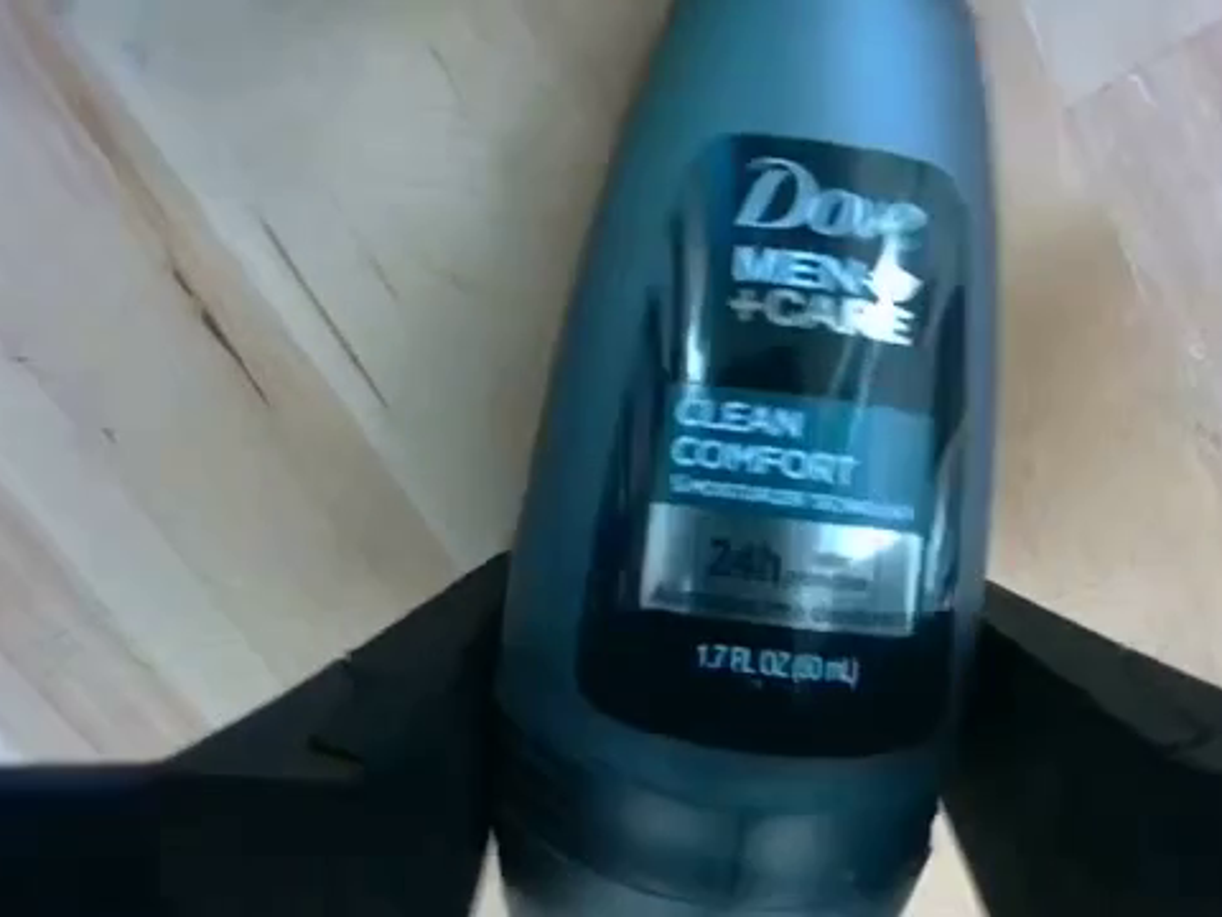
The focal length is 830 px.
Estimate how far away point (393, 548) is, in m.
0.10
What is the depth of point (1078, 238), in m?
0.09
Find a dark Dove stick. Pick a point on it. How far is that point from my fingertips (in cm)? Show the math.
Where the fingertips would meet: pixel (724, 597), depth ≈ 10.9 cm
Dark Dove stick: pixel (765, 383), depth ≈ 7.1 cm
Forward = object depth - fingertip depth = 7.1 - 10.9 = -3.8 cm
Right of the fingertips ≈ 0.0 cm
Down from the fingertips ≈ -2.5 cm
Total distance = sqrt(forward^2 + right^2 + down^2) = sqrt((-3.8)^2 + 0.0^2 + (-2.5)^2) = 4.5 cm
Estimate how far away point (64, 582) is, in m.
0.10
